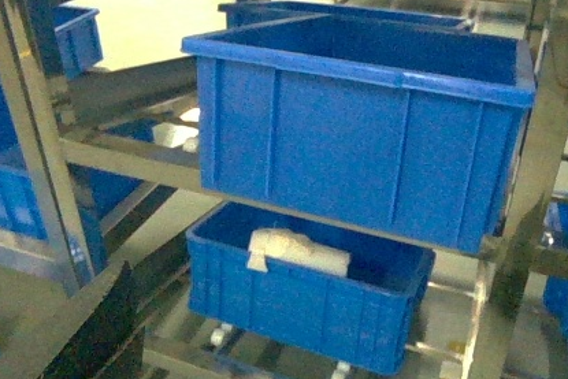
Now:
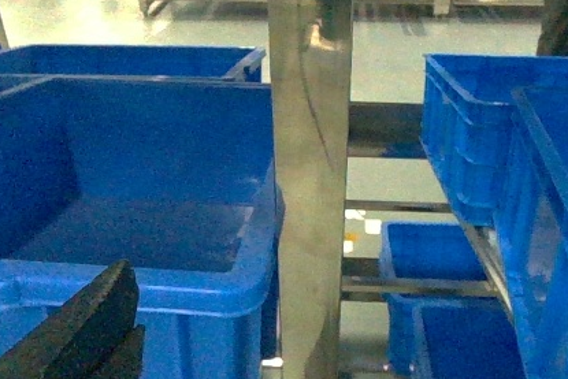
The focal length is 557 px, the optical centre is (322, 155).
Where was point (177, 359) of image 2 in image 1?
[474, 133]
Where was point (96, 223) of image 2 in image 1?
hidden
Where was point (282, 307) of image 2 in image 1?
[527, 133]
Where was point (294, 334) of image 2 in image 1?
[530, 155]
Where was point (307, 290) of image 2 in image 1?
[547, 122]
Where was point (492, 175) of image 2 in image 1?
out of view
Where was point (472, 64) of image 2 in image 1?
out of view
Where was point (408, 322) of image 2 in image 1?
out of view
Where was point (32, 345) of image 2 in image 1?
on the gripper
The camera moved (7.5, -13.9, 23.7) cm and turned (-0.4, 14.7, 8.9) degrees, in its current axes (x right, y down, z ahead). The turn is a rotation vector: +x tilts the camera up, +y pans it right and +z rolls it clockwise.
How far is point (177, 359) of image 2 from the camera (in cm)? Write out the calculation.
In image 1: (474, 133)
Lens distortion: small
Without the rotation = (474, 133) rotated by (0.4, -14.7, -8.9) degrees = (323, 118)
Parallax in y = 118 − 359 = -241 px
Pixels from centre = 118 − 155 = -37 px
Depth = (focal length × move down − pixels from centre × move ahead) ÷ parallax = (557 × (-13.9) − (-37) × 23.7) ÷ (-241) = (-7742.3 − (-876.9)) ÷ (-241) = -6865.4 ÷ (-241) = 28.5 cm
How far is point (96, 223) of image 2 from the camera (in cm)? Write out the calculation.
In image 1: hidden, so can't triangulate
Depth ≈ 70.6 cm
